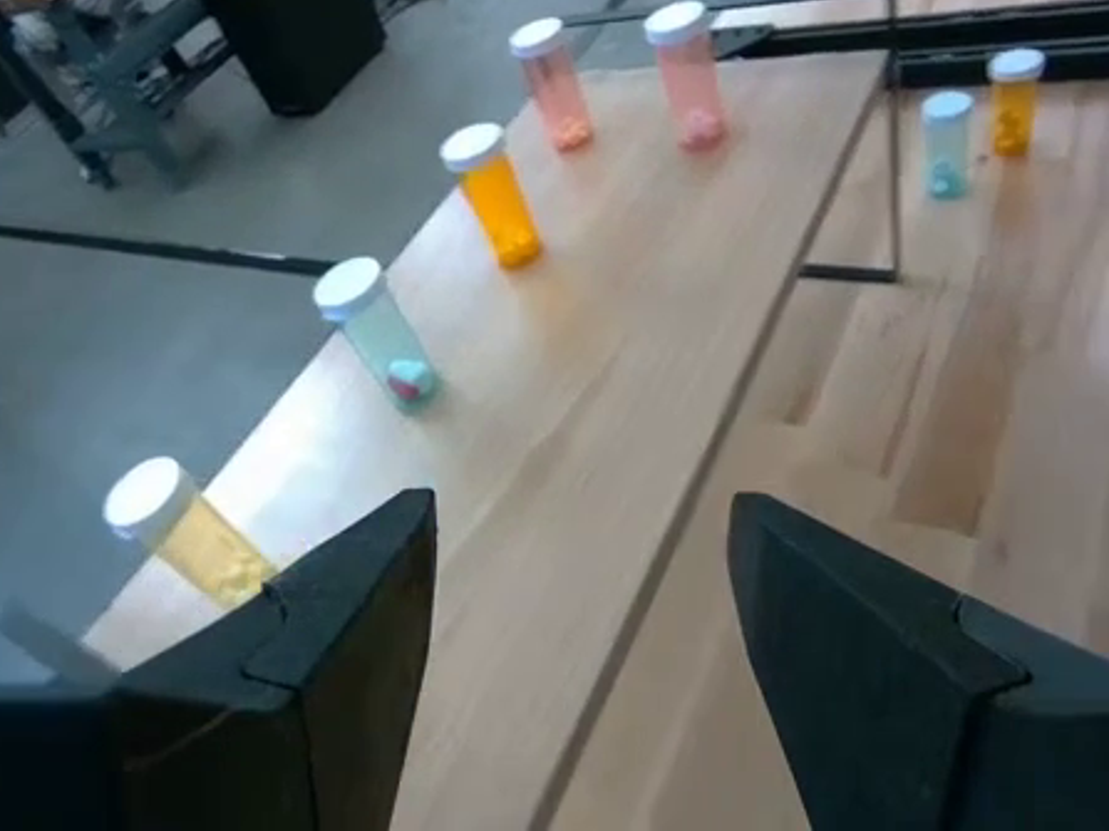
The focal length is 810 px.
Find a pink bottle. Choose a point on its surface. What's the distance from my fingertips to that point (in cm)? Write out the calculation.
Where the fingertips would meet: at (598, 531), depth ≈ 11.0 cm
Pink bottle: at (676, 26), depth ≈ 35.1 cm
Ahead = object depth - fingertip depth = 35.1 - 11.0 = 24.1 cm
Right of the fingertips ≈ 5.7 cm
Down from the fingertips ≈ -17.9 cm
Straight-line distance = sqrt(ahead^2 + right^2 + down^2) = sqrt(24.1^2 + 5.7^2 + (-17.9)^2) = 30.6 cm
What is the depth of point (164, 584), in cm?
30.4
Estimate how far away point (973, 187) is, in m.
0.507
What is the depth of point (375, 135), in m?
2.969
